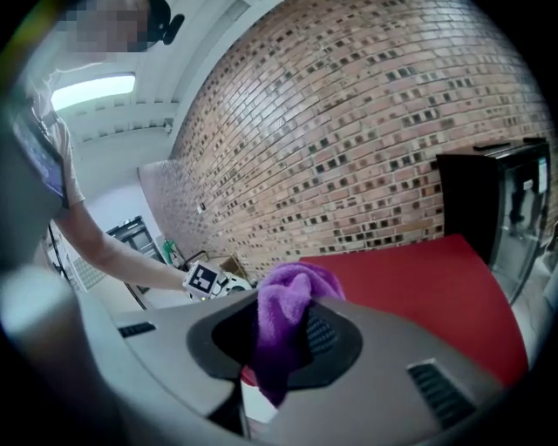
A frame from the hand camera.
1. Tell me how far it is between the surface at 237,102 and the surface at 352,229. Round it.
48 inches
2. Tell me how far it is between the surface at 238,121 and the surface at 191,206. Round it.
59 inches
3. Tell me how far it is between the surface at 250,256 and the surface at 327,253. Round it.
35 inches
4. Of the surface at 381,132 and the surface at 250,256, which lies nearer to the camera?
The surface at 381,132
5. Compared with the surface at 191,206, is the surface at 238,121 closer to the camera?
Yes
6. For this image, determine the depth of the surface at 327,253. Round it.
36 inches
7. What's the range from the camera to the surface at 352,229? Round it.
30 inches
